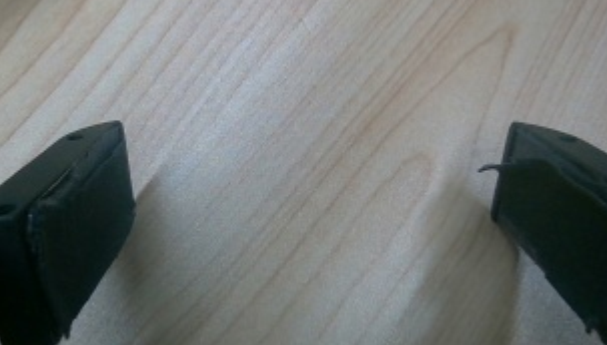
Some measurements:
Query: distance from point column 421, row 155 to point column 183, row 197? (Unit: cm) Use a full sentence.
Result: As the crow flies, point column 421, row 155 to point column 183, row 197 is 5.8 centimetres.
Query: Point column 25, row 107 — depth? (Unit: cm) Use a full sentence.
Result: Looking through the camera, point column 25, row 107 is about 10.6 centimetres away.
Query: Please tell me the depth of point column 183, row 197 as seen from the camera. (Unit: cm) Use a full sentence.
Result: Point column 183, row 197 lies at roughly 10.0 centimetres from the camera.
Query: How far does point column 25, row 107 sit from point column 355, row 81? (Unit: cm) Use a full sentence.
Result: A straight line from point column 355, row 81 to point column 25, row 107 would be 8.5 centimetres long.
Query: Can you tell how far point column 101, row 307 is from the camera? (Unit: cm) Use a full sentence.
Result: From the look of it, point column 101, row 307 is 9.0 centimetres from the camera.
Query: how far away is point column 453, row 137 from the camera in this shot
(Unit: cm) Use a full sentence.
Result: The image puts point column 453, row 137 at a depth of 10.9 centimetres.
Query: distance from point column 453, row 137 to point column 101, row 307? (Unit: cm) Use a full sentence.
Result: A straight line from point column 453, row 137 to point column 101, row 307 would be 9.0 centimetres long.
